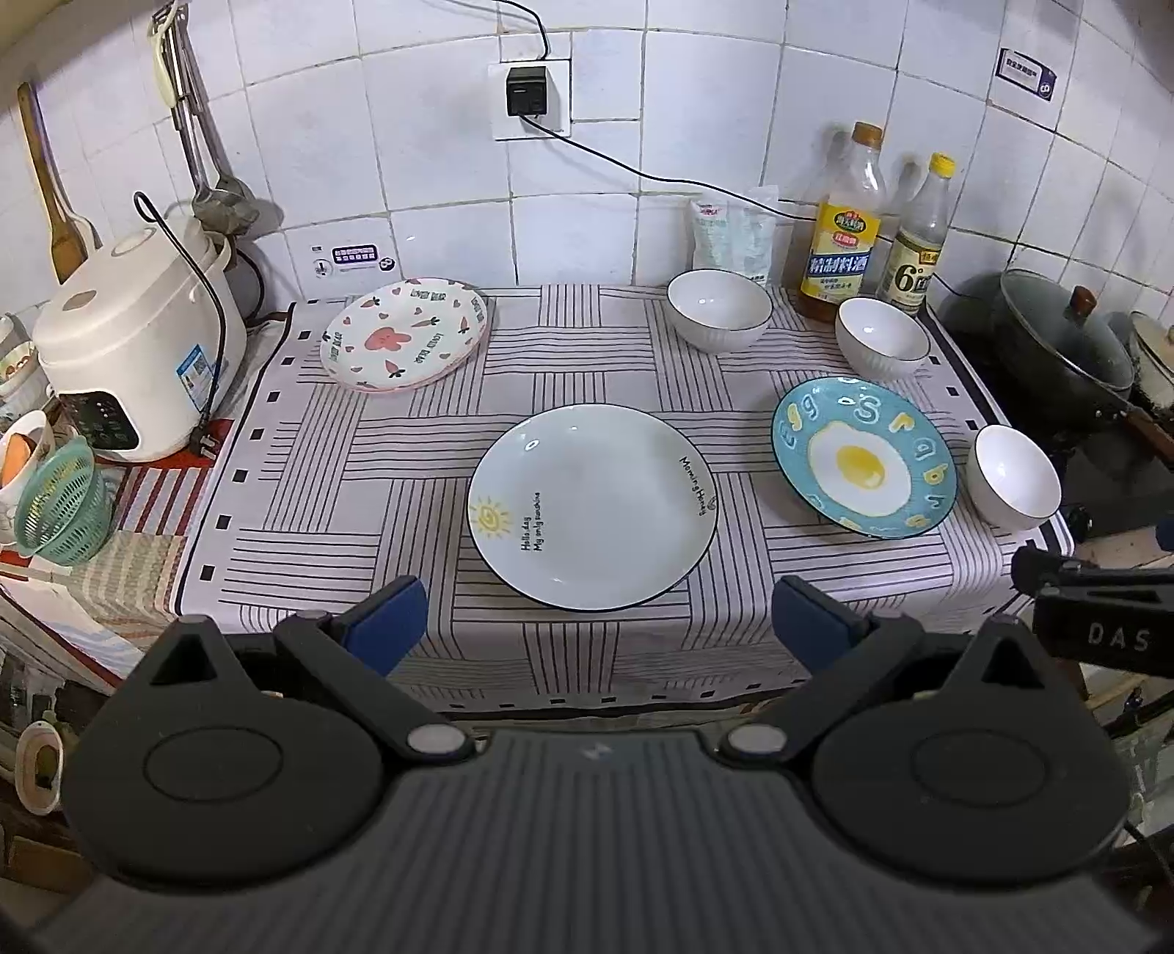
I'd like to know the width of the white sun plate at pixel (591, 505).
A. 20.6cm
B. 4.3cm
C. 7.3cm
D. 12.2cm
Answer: A.
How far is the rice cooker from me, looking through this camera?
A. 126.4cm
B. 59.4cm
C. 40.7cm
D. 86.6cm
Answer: C.
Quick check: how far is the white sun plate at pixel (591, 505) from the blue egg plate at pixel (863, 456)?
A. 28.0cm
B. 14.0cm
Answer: A.
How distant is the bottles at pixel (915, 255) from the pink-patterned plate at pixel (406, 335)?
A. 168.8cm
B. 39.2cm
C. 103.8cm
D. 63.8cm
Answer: D.
